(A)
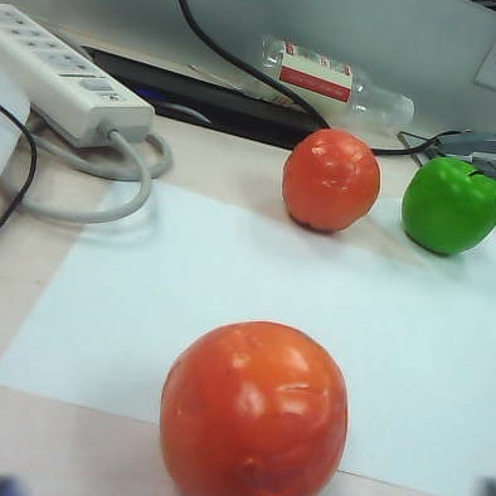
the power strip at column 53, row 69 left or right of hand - Left
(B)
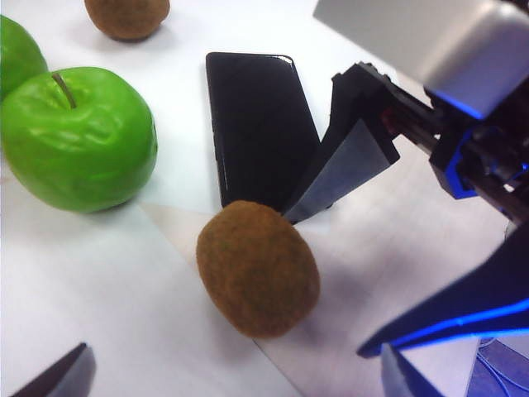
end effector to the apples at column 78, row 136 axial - 11 centimeters
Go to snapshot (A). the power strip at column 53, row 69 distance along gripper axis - 35 centimeters
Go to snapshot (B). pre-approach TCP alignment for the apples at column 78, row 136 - Left: 8 centimeters, up: 2 centimeters
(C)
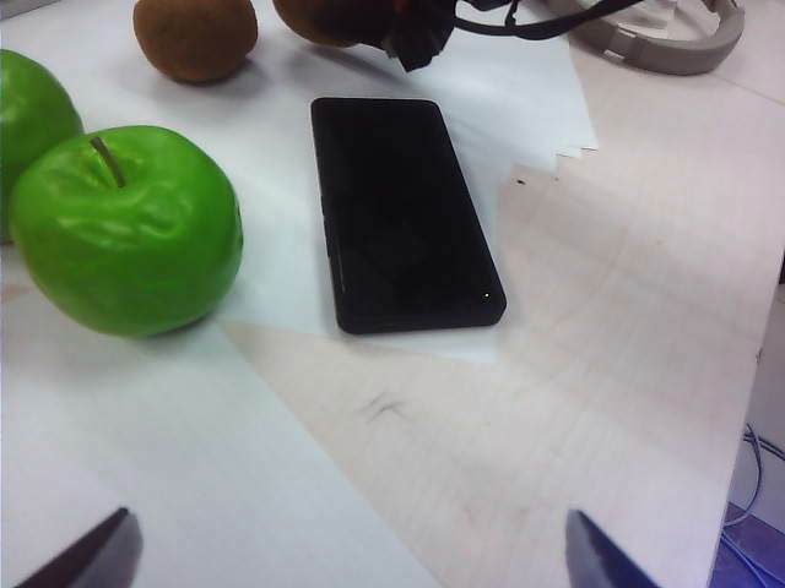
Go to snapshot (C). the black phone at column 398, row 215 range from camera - 29 centimeters
